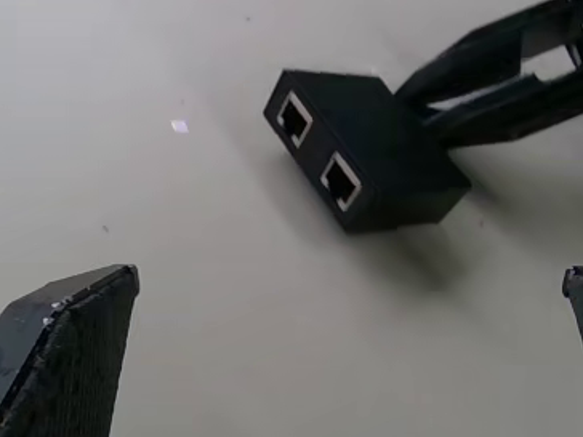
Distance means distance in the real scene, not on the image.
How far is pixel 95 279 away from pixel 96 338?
1.1 centimetres

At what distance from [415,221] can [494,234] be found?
0.029 metres

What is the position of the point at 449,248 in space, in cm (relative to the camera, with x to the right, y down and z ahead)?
(5.0, 1.0, 19.9)

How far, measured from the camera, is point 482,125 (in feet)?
0.705

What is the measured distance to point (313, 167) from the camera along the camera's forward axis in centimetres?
19.5

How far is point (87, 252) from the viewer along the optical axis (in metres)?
0.154

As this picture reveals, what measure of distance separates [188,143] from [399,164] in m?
0.065

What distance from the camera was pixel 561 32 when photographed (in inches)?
8.41

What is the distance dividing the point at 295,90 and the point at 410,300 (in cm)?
7.4

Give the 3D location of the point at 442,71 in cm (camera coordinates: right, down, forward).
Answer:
(5.2, -5.1, 21.9)

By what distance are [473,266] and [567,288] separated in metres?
0.096

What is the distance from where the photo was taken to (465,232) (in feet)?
0.673

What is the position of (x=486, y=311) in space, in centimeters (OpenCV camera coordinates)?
(5.8, 2.8, 18.5)

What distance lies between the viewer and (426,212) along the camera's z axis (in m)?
0.198

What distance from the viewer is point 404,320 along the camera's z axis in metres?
0.175

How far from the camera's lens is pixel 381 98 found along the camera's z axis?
21.6 cm

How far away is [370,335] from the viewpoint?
0.551 ft
